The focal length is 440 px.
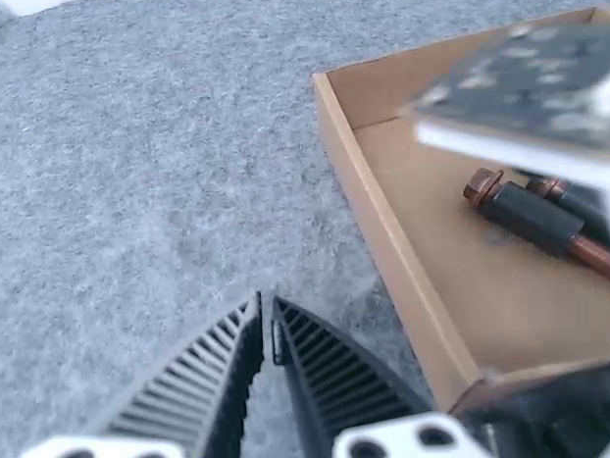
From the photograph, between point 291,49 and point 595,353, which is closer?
point 595,353

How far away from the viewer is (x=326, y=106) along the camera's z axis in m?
0.21

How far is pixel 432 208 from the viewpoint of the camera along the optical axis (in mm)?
219

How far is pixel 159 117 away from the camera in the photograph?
0.948 ft

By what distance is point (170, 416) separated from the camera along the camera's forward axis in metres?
0.08

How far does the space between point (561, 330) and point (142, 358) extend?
174mm

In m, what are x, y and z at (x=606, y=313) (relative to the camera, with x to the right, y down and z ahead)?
(0.119, 0.033, 0.178)

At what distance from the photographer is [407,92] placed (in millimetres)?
244

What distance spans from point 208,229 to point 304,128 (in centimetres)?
8.5

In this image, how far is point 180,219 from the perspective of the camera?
0.780ft

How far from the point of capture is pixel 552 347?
0.17 m

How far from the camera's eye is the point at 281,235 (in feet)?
0.73

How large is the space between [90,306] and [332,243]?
0.396ft

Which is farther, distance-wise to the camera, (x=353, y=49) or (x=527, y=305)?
(x=353, y=49)

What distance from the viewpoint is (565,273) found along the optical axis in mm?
190

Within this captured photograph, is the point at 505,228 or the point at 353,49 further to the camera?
the point at 353,49

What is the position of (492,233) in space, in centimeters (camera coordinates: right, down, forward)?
(8.6, 0.2, 20.6)

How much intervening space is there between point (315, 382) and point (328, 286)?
11.3cm

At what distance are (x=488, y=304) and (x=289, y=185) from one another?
11.5 centimetres

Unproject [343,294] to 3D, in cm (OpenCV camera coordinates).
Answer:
(1.8, 3.0, 20.3)

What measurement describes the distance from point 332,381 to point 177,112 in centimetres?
24.1
